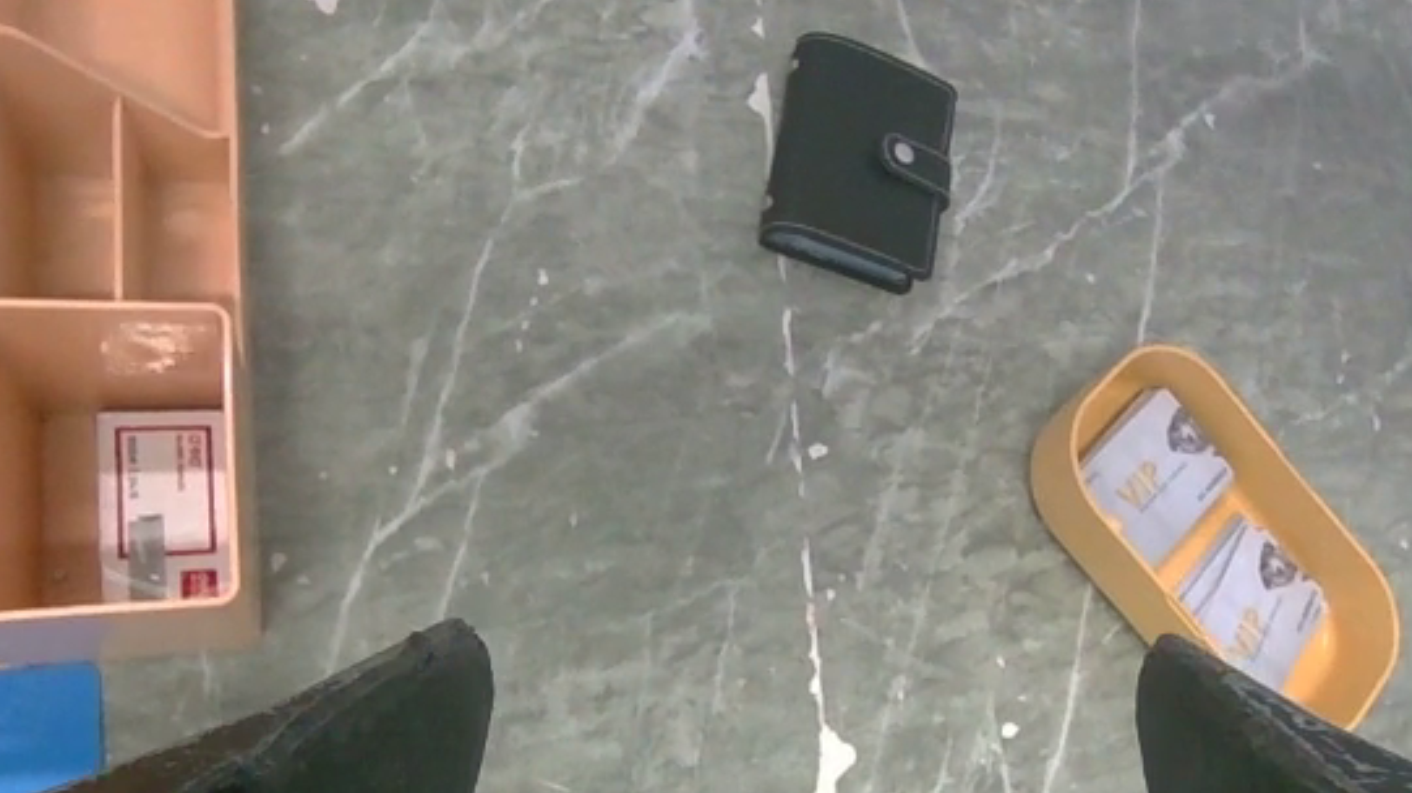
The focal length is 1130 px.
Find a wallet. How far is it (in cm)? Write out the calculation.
Position in the image: (865, 123)
Edges: (776, 141), (948, 184)
Span in pixels = √((948 − 776)² + (184 − 141)²) = 177 px
True span ≈ 7.9 cm
Distance from the camera = focal length × true span / span in pixels = 1130 × 7.9 / 177 = 50.4 cm
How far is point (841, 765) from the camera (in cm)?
44.2
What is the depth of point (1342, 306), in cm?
62.1
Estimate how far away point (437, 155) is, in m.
0.436
